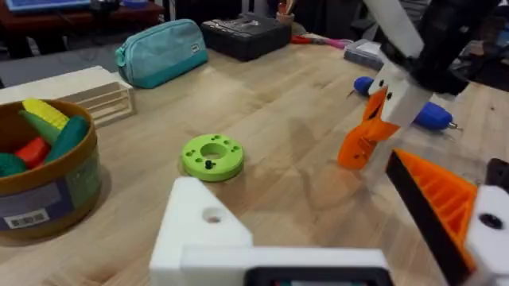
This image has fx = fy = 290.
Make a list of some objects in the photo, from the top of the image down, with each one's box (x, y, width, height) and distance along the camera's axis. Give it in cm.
black case: [201, 13, 90, 48]; 71.4 cm
pencil cup: [277, 13, 18, 12]; 92.2 cm
teal pencil case: [115, 19, 93, 69]; 57.9 cm
pink scissors: [325, 39, 28, 10]; 91.6 cm
wooden box: [0, 67, 136, 60]; 48.3 cm
blue screwdriver: [354, 76, 106, 55]; 54.5 cm
yellow toy corn: [22, 99, 47, 31]; 32.0 cm
brown bucket: [0, 100, 101, 139]; 27.4 cm
green toy vegetable: [45, 115, 44, 49]; 29.7 cm
green round disc: [181, 134, 63, 48]; 43.4 cm
red toy vegetable: [15, 137, 35, 32]; 31.5 cm

